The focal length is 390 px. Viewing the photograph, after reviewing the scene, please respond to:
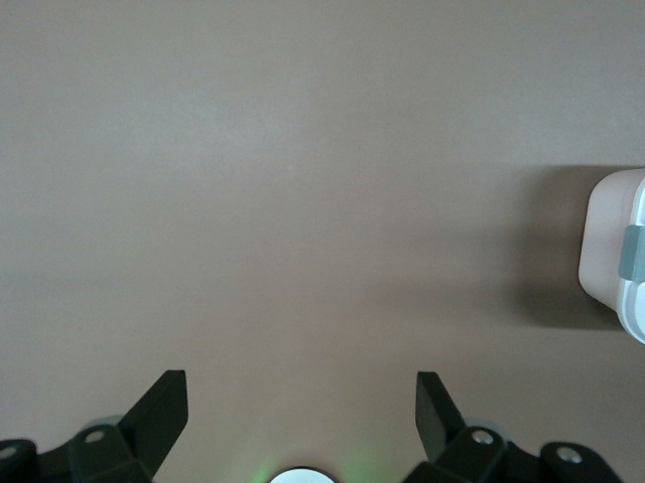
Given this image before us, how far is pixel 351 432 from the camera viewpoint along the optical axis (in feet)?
2.226

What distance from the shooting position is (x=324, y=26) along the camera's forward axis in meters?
0.565

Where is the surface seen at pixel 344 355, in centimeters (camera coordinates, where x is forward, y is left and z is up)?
(65.4, -3.1, -18.4)

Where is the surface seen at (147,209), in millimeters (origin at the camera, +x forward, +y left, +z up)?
(625, 286, 58)

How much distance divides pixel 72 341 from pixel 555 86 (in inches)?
34.61

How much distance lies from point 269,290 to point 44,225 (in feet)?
1.262

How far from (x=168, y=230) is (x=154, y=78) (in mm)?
233

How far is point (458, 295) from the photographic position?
2.058 feet

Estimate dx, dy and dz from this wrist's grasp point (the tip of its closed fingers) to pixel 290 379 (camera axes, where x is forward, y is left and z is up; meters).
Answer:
(0.501, 0.049, -0.167)

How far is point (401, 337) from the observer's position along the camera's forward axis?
0.644 metres

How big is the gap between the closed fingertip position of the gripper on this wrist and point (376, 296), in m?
0.479

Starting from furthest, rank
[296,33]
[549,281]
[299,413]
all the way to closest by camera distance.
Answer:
[299,413] > [549,281] > [296,33]

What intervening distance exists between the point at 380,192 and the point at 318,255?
138mm

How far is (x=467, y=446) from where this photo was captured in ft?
0.332

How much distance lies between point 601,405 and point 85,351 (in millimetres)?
884

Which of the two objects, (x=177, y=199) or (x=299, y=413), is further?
(x=299, y=413)

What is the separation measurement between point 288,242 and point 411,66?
0.321 m

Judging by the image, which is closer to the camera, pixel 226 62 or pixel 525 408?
pixel 226 62

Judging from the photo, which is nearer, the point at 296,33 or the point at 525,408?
the point at 296,33

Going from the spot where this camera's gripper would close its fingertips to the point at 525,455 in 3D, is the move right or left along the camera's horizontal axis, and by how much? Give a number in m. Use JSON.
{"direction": "right", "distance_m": 0.065}

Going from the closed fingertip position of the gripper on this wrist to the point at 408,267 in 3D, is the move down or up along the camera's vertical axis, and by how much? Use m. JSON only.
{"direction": "up", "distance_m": 0.028}

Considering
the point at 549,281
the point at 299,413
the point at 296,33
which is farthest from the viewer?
the point at 299,413

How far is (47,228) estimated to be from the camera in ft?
2.089

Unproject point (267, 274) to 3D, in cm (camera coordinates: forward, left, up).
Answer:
(63.5, 9.4, -4.6)

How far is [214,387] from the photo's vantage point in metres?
0.674

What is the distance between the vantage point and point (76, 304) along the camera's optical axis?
658 millimetres

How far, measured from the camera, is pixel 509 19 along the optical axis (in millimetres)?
553
